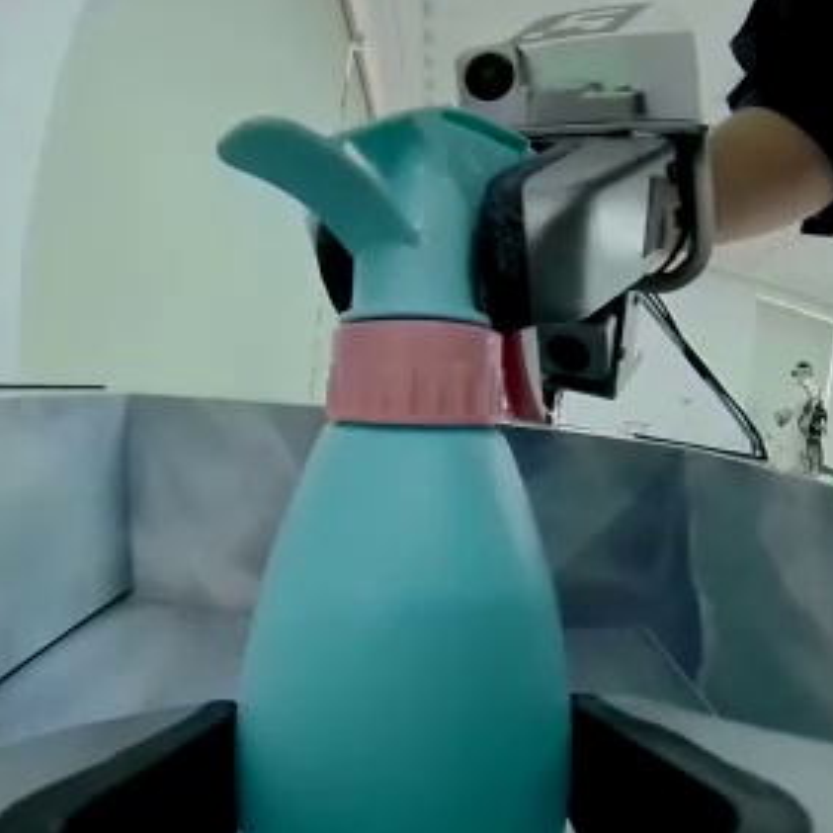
width (the pink collar) = 2 cm
the pink collar major axis length = 3 cm
the pink collar depth value = 8 cm
